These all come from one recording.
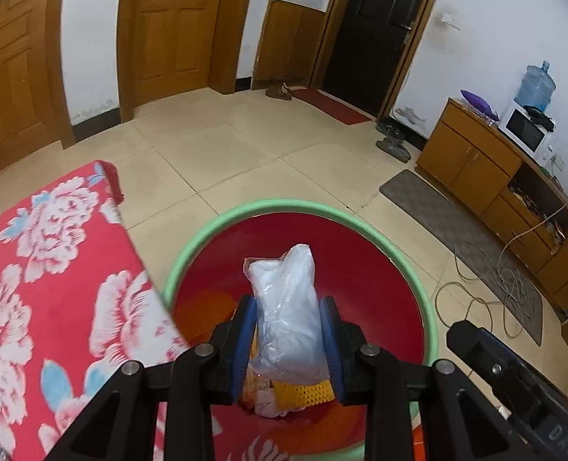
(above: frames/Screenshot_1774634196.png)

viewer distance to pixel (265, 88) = 209 centimetres.
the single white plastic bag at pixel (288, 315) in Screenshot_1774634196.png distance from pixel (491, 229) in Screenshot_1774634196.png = 174 centimetres.
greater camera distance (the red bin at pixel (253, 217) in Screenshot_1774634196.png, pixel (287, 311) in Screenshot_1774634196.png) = The red bin at pixel (253, 217) in Screenshot_1774634196.png.
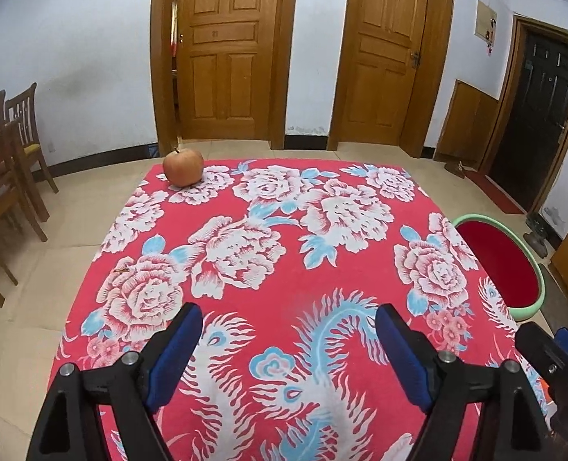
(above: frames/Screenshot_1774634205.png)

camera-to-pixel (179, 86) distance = 172 centimetres.
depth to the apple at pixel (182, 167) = 37 centimetres.
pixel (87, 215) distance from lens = 119 centimetres.
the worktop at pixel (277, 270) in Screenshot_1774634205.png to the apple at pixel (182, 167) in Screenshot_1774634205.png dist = 23 centimetres.
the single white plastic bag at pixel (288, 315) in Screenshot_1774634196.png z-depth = 10 centimetres.
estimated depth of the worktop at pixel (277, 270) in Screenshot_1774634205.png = 27 centimetres.
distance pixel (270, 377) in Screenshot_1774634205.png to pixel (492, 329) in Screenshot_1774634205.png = 27 centimetres.
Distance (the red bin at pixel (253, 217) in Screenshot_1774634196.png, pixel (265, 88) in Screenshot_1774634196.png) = 227 centimetres.
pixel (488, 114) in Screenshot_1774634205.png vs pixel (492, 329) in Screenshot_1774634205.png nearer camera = Pixel (492, 329) in Screenshot_1774634205.png.
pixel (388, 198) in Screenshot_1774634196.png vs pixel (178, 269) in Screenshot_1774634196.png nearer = Pixel (178, 269) in Screenshot_1774634196.png.
